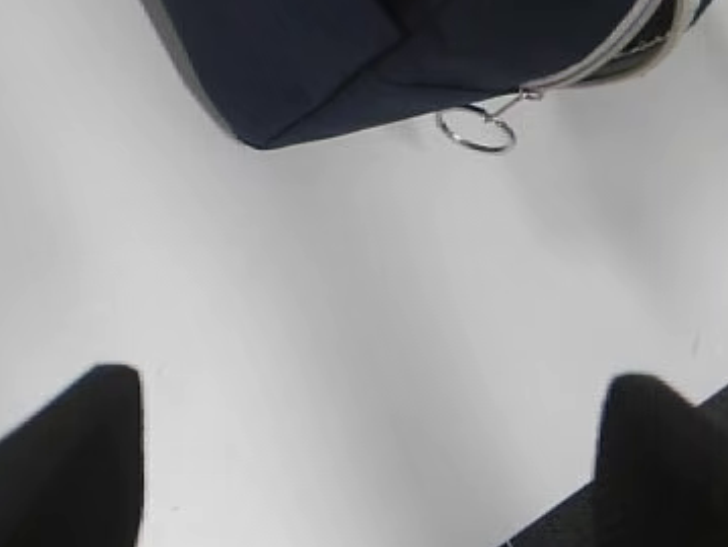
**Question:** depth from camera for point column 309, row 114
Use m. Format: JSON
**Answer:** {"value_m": 0.318}

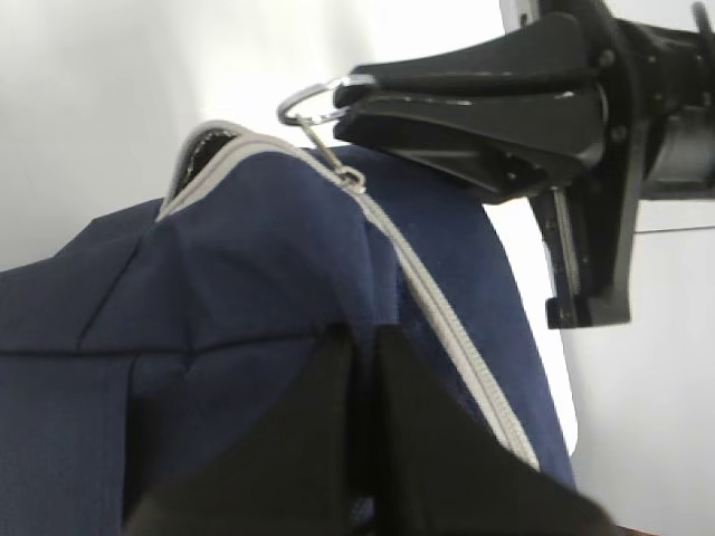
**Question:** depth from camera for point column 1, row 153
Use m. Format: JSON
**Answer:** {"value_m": 0.273}

